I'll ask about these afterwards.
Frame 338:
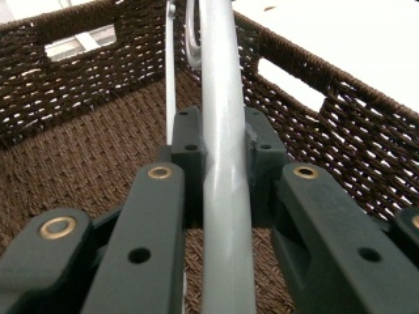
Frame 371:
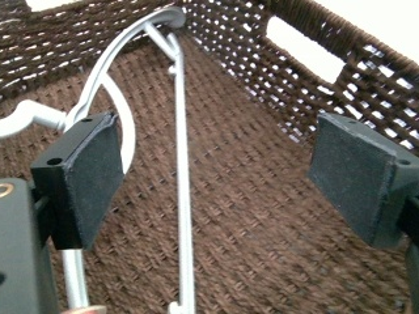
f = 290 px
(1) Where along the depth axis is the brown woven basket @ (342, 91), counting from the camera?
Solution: Looks like 22.6 cm.
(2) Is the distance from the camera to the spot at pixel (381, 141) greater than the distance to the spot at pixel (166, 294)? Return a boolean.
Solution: False
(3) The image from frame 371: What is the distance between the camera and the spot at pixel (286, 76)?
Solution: Close to 26.6 cm.
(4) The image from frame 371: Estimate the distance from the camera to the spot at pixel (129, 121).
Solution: It's roughly 23.1 cm from the lens.
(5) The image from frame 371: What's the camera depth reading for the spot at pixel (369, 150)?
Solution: The camera is 8.6 cm from the spot at pixel (369, 150).
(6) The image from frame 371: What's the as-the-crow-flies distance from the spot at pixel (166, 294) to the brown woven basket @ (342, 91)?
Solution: 20.2 cm
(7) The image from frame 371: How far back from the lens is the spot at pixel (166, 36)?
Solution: About 35.1 cm from the camera.
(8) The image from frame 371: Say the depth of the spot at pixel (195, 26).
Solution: The spot at pixel (195, 26) sits about 34.4 cm away.
